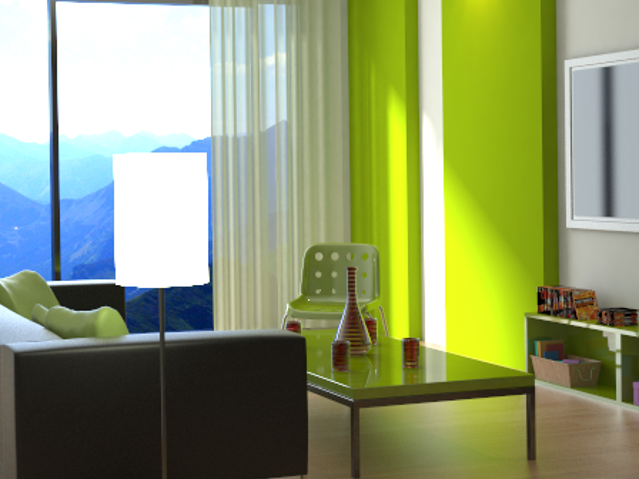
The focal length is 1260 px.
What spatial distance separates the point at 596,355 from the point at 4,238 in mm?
9217

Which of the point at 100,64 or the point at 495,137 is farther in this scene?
the point at 100,64

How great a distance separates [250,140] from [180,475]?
16.8 feet

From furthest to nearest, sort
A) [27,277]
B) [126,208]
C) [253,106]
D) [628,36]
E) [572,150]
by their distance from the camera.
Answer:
[253,106] > [572,150] > [628,36] > [27,277] > [126,208]

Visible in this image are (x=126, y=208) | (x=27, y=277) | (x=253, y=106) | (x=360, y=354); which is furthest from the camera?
(x=253, y=106)

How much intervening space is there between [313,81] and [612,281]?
10.4ft

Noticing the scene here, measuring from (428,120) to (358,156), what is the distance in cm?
90

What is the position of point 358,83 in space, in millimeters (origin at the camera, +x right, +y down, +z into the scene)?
(286, -1151, 9339)

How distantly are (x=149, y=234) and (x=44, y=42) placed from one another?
1150 cm

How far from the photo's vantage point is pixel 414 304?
879 centimetres

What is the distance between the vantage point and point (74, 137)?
14.8 meters

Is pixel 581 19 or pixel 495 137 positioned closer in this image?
pixel 581 19

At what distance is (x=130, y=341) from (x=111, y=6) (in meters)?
11.3

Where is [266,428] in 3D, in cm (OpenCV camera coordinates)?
(-18, 64, 429)

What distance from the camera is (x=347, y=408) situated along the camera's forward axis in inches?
250

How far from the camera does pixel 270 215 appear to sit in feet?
30.0

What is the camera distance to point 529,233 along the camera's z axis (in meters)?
7.40

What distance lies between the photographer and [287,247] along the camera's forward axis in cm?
919

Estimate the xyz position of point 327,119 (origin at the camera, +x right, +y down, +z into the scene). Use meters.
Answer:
(0.06, -0.88, 9.29)

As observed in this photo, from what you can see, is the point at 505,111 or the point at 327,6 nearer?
the point at 505,111

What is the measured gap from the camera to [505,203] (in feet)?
25.0

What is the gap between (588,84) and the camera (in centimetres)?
696

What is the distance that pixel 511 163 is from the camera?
7.55m
